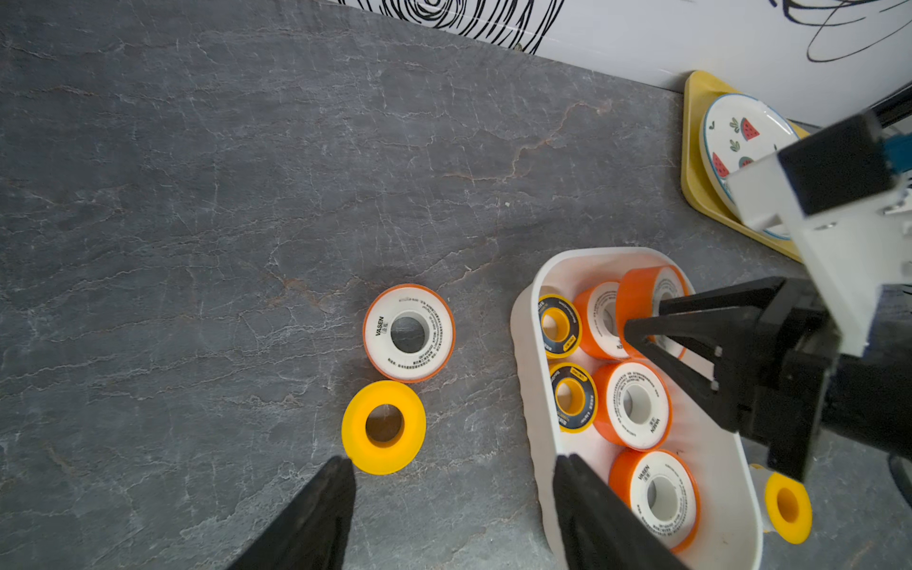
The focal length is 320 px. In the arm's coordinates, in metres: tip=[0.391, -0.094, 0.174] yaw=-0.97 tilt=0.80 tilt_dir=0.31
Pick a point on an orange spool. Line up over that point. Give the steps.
Orange spool: pixel (650, 286)
Spot straight below the gripper: (392, 421)
Gap right in the image ≈ 0.182 m
Gap up in the image ≈ 0.092 m
Image right, in the arm's axes = (cos(yaw), sin(yaw)) = (cos(-0.97), sin(-0.97)) = (0.565, -0.825)
Image up, in the arm's axes = (-sin(yaw), cos(yaw)) = (0.825, 0.565)
Move = gap right · image right + gap up · image up = 0.182 · (0.565, -0.825) + 0.092 · (0.825, 0.565) = (0.179, -0.098) m
Target = tip + move = (0.391, -0.094) + (0.179, -0.098) = (0.570, -0.192) m
Distance to move = √(0.179² + (-0.098)²) = 0.204 m
Lined up before the move (within 0.02 m)? 0.204 ≥ 0.02, so no
